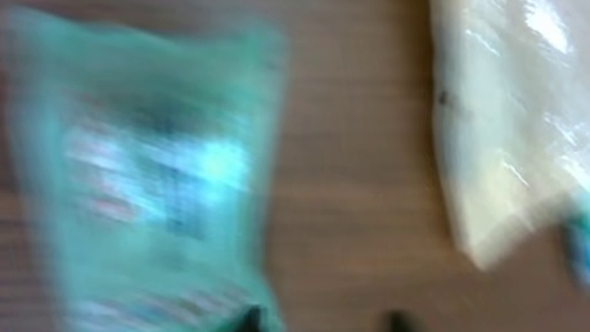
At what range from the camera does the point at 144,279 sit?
0.179 metres

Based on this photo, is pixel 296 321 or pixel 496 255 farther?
pixel 496 255

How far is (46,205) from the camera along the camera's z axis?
16.3cm

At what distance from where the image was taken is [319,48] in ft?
0.598

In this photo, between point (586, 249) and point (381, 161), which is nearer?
point (381, 161)

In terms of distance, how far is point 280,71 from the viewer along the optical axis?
0.179m

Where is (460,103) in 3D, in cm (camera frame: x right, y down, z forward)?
(8.5, -3.2, 20.7)

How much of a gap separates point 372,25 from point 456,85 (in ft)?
0.181

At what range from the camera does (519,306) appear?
25.3 centimetres

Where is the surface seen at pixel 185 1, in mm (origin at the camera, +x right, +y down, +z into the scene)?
(-41, -62, 163)

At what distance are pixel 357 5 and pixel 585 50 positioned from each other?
0.147 meters

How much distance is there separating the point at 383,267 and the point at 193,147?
114 millimetres

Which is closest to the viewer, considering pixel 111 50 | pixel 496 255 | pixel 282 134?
pixel 111 50

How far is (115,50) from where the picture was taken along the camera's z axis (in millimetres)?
159

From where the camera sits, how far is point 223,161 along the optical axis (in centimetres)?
17.9

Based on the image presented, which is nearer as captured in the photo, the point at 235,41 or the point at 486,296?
the point at 235,41

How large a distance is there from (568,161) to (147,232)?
0.233m

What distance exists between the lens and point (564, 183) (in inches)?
9.33

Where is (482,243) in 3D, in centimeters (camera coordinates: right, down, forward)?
(11.0, 4.5, 23.3)

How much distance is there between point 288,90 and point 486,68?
0.105 meters

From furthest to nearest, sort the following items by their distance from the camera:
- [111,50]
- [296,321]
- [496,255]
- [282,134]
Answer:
[496,255]
[296,321]
[282,134]
[111,50]

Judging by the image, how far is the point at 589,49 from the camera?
22.8 cm

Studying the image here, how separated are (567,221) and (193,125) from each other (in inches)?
9.31
